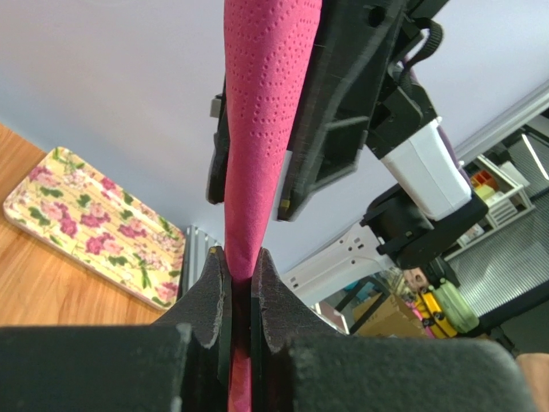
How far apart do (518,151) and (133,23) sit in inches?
197.65

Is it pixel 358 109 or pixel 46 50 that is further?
pixel 46 50

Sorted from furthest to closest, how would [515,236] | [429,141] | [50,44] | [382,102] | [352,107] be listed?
1. [515,236]
2. [50,44]
3. [429,141]
4. [382,102]
5. [352,107]

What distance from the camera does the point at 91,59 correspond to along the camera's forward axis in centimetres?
59.6

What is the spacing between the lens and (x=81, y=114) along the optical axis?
64.2cm

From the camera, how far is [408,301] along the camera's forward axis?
3.952 m

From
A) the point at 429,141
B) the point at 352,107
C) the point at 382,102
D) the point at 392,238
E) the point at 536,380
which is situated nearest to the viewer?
the point at 352,107

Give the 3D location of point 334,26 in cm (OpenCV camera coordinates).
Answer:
(2.1, -6.4, 13.5)

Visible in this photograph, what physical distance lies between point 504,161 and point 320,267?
4.835m

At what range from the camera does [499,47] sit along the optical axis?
696 mm

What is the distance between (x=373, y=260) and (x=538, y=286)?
4.245m

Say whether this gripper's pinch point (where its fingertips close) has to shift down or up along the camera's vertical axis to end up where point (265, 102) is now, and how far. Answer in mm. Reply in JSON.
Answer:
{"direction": "up", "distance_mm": 42}

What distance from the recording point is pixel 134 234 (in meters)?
0.656

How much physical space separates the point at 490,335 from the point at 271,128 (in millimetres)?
4652

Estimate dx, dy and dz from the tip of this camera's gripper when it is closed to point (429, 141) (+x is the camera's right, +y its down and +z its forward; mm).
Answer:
(151, -79, 197)

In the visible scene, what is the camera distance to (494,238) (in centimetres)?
435.8

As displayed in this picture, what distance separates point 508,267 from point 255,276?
4830 millimetres

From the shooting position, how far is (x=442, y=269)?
414.0 centimetres

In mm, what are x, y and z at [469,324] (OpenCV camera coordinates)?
(1915, 1165, 3785)

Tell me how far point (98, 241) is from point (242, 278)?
54.2 cm

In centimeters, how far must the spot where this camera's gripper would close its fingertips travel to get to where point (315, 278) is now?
40.5

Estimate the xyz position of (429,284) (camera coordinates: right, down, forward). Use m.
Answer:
(1.658, 0.846, 4.110)

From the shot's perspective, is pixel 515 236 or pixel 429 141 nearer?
pixel 429 141

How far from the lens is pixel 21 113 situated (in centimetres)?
61.8

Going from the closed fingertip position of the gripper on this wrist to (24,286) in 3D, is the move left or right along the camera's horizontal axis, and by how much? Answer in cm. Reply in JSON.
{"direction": "left", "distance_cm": 29.9}

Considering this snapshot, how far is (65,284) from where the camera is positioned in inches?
19.06
